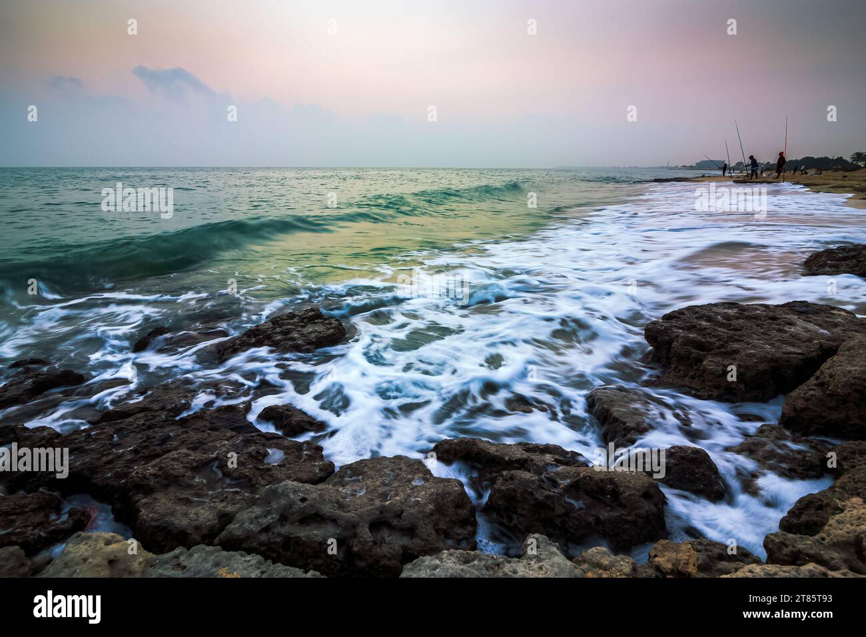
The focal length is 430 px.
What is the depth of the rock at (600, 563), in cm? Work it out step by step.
Endpoints: (573, 561), (635, 561)
Actual size ≈ 26.8 cm
Size in the image = 635 - 573 = 62 px
Distance = focal length * actual size / size in the image = 430 * 26.8 / 62 = 185.9 cm
